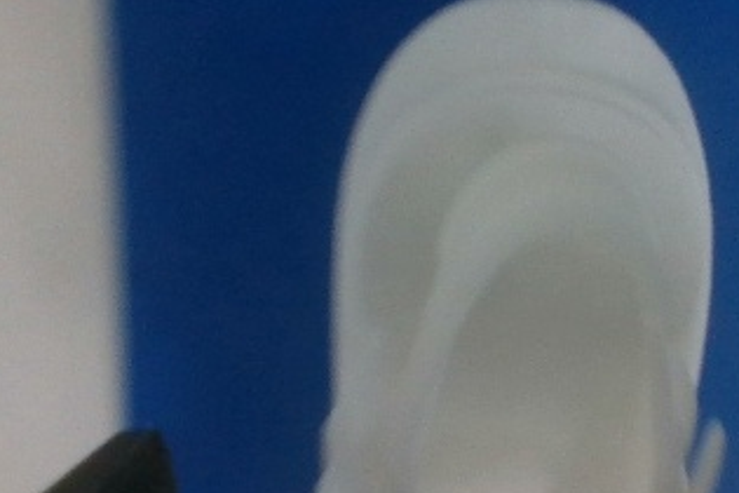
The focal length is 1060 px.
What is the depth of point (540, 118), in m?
0.137
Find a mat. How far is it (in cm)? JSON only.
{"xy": [240, 90], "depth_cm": 13.8}
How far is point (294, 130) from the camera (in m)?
0.140
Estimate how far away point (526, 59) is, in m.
0.136
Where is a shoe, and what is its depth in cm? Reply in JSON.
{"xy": [519, 350], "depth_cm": 14.6}
